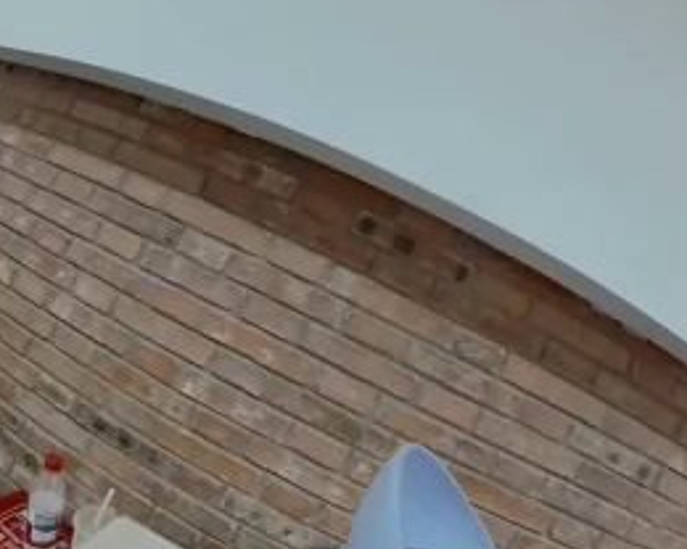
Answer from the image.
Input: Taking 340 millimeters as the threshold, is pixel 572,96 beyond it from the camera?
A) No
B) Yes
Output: B
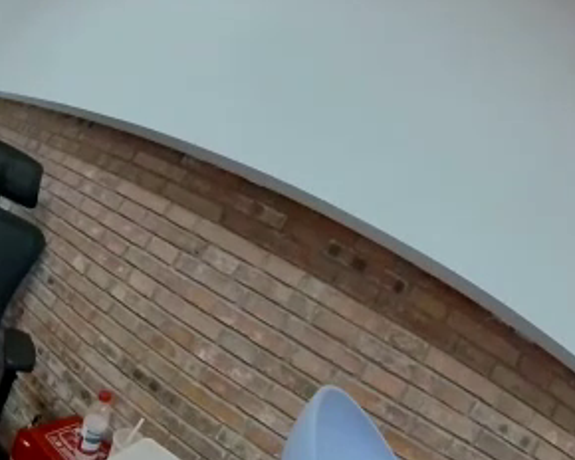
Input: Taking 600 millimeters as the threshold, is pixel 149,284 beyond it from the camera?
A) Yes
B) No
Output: A
